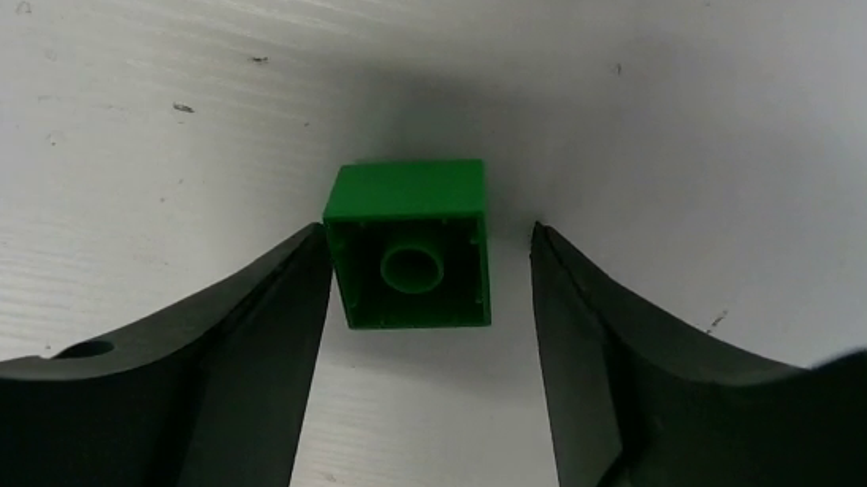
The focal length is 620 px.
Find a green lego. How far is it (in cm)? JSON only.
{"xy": [404, 221], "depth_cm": 12.8}
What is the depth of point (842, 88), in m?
0.13
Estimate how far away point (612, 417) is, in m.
0.08
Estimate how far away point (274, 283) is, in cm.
10.7
